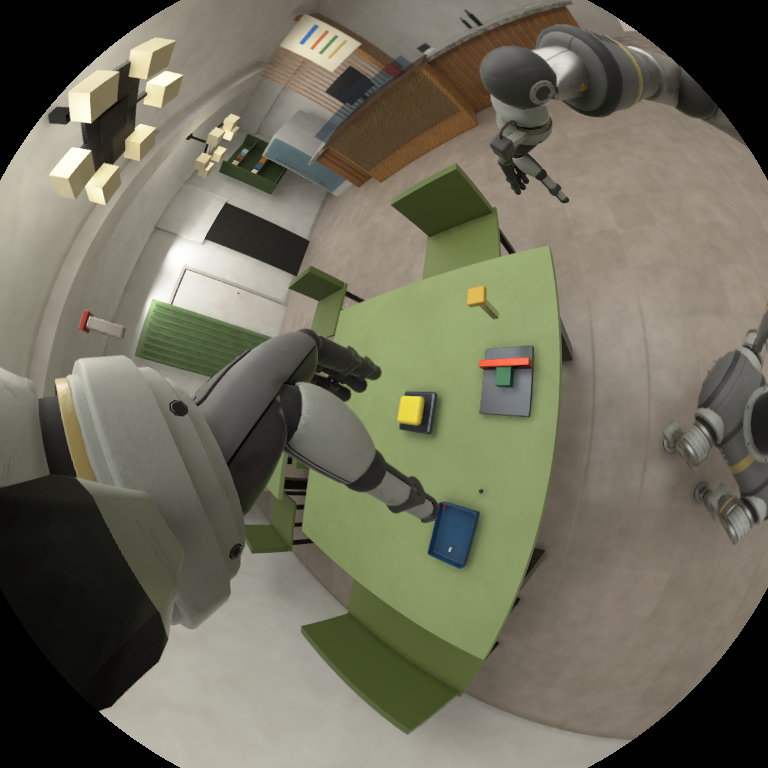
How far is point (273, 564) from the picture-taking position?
226.0cm

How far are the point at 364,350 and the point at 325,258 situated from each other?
3.494 m

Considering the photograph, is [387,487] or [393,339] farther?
[393,339]

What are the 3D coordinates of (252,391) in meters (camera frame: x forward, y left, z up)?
(0.064, 0.035, -0.002)

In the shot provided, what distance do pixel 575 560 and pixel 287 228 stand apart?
648.9cm

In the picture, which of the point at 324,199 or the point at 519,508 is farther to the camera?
the point at 324,199

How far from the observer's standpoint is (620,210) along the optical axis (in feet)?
2.865

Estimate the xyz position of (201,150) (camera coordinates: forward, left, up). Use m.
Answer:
(2.697, 3.529, 4.516)

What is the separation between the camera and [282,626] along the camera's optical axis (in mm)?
1343

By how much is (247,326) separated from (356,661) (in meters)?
4.876

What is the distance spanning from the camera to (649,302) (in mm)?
781

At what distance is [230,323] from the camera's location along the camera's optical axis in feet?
13.294

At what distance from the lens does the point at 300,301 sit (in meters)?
4.219

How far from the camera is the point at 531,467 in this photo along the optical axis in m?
0.529

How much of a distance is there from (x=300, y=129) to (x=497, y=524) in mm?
6310

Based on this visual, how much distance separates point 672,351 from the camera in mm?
676

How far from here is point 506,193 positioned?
1.554 metres

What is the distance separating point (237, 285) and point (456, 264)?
4361 millimetres

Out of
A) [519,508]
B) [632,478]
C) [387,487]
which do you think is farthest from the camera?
[632,478]

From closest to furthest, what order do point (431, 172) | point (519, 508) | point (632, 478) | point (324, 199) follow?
point (519, 508)
point (632, 478)
point (431, 172)
point (324, 199)

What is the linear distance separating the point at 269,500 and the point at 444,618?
3.634 m

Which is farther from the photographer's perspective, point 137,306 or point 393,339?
point 137,306

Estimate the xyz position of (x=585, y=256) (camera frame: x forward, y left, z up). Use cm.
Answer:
(107.6, -116.9, 74.0)
